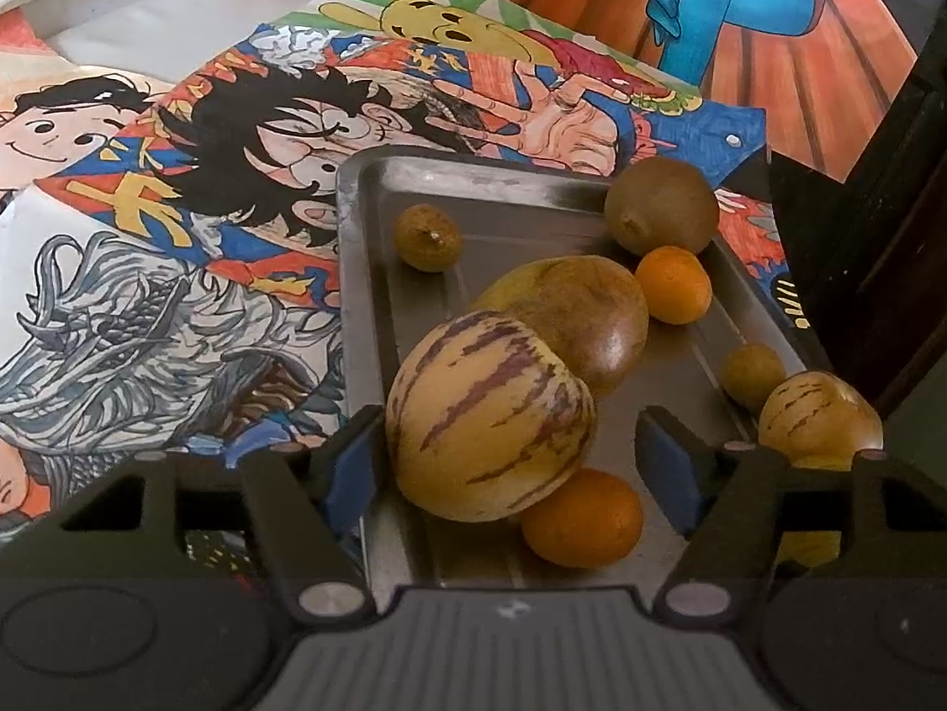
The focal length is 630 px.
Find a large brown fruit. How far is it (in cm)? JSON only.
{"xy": [578, 315], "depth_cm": 18.8}
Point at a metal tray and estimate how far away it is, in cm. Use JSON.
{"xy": [359, 289], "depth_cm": 21.3}
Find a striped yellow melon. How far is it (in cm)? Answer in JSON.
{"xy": [488, 416], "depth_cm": 13.2}
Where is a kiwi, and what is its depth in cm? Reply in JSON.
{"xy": [662, 207], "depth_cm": 28.9}
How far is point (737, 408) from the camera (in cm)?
24.3
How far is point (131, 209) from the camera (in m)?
0.214
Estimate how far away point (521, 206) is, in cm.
31.8
